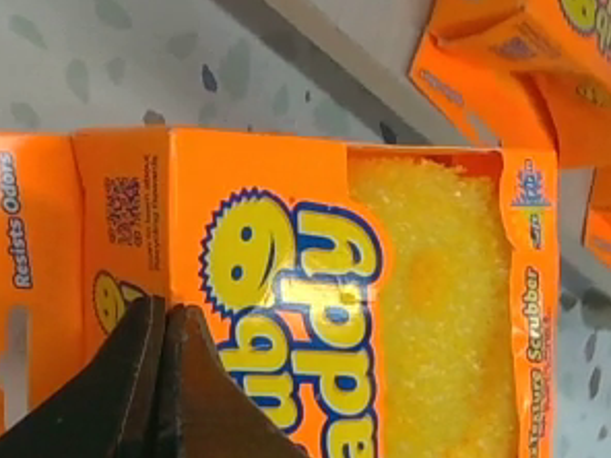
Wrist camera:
Query: Which lies at a shorter distance from the camera: the point at (459, 388) or the point at (250, 145)?
Result: The point at (250, 145) is the nearer one.
Query: Which lies at a shorter distance from the camera: the point at (29, 23) or the point at (409, 326)?
Result: The point at (409, 326) is the nearer one.
Query: Which lies at a shorter distance from the camera: the point at (44, 199) or the point at (523, 260)?
Result: The point at (44, 199) is the nearer one.
Query: Estimate how far from the lens the point at (95, 143) is. [mm]
Result: Depth: 163 mm.
Query: Measure the straight-line distance from the point at (409, 326) to the point at (44, 199). [mm]
Result: roughly 90 mm
